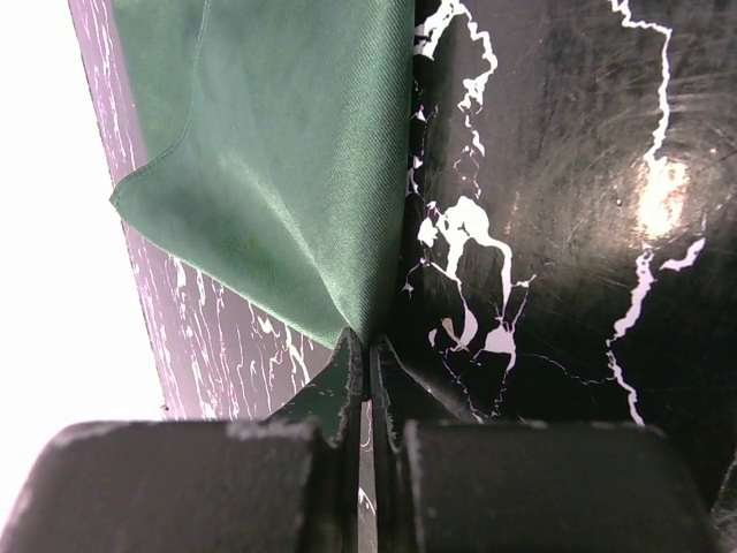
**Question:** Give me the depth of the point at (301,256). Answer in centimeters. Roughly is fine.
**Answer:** Roughly 16 centimeters from the viewpoint.

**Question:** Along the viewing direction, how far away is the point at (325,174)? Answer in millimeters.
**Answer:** About 134 millimeters.

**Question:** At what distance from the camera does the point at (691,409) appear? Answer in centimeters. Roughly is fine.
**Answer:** The point at (691,409) sits about 8 centimeters away.

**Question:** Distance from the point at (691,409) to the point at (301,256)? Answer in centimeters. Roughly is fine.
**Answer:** Estimated: 12 centimeters.

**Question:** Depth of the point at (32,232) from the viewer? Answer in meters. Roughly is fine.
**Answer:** Approximately 0.53 meters.

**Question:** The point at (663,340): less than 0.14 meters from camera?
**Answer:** Yes.

